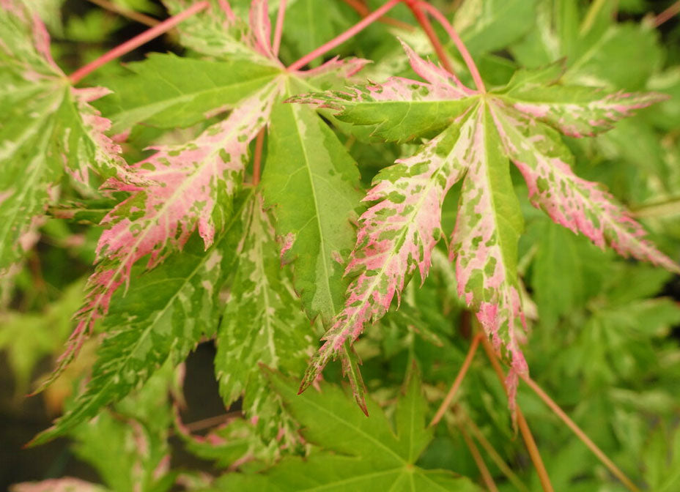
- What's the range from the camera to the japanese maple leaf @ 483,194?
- 9.5 cm
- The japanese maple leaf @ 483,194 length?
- 7.0 cm
